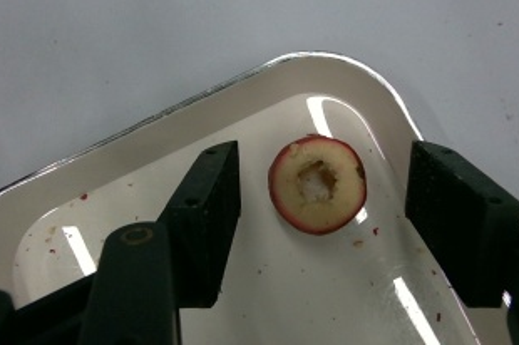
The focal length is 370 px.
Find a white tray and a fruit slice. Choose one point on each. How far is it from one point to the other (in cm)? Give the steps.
White tray: at (318, 290), depth: about 11.7 cm
Fruit slice: at (315, 171), depth: about 10.7 cm
Gap across the image: about 3.9 cm
Depth gap = 11.7 - 10.7 = 1.0 cm
Straight-line distance = sqrt(gap across the image^2 + depth gap^2) = sqrt(3.9^2 + 1.0^2) = 4.0 cm
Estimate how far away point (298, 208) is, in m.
0.10
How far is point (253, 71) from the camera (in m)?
0.11
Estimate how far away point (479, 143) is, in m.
0.12
